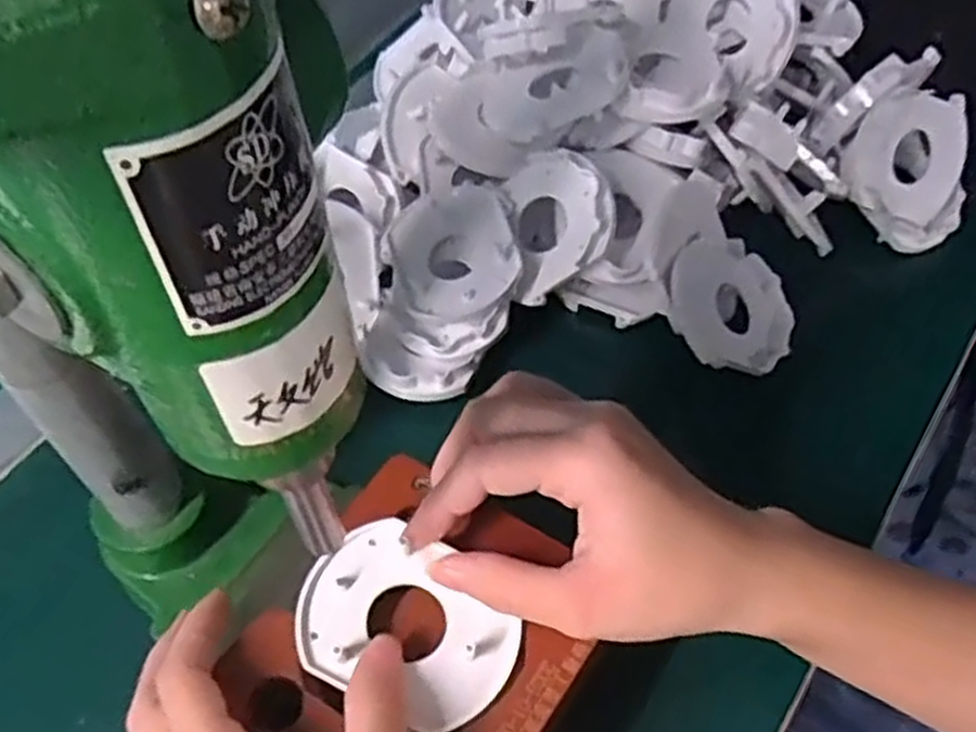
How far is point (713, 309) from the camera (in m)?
0.407
